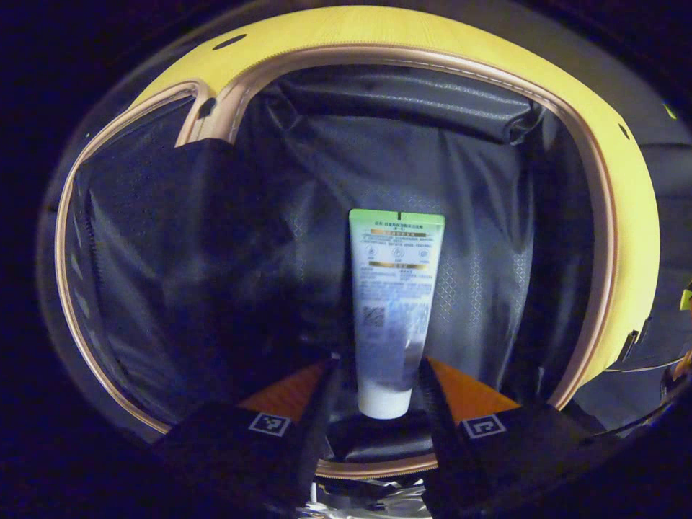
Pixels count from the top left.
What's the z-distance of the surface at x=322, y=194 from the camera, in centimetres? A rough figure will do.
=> 13 cm
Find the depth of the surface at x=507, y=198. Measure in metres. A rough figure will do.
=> 0.13 m
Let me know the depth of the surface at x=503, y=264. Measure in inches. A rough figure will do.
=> 5 in
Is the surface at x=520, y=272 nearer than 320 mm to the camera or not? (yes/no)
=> Yes
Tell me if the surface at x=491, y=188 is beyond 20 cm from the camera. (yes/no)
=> No
